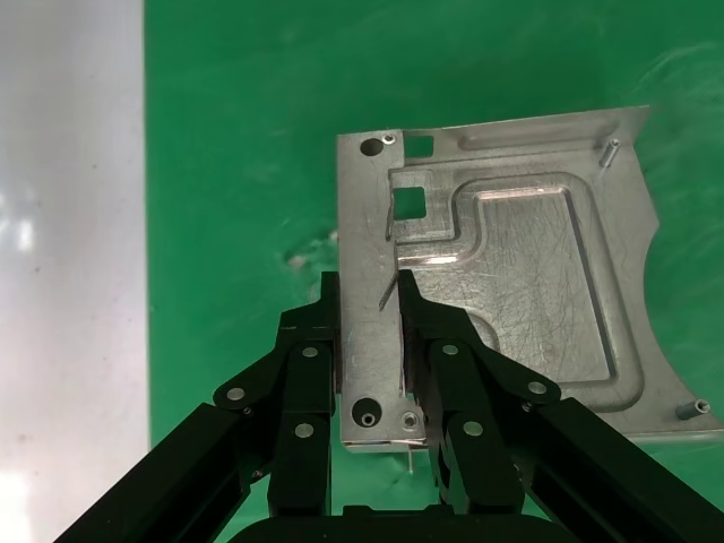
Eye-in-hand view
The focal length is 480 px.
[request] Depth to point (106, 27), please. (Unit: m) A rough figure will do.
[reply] around 0.40 meters
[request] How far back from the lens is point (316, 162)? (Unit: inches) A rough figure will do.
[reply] around 11 inches
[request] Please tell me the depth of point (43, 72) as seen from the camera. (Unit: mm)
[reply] around 412 millimeters
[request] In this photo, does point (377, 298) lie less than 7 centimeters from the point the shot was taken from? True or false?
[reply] false
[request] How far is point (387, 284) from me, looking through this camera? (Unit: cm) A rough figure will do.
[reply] around 16 centimeters
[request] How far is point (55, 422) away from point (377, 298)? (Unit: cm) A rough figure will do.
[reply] around 31 centimeters
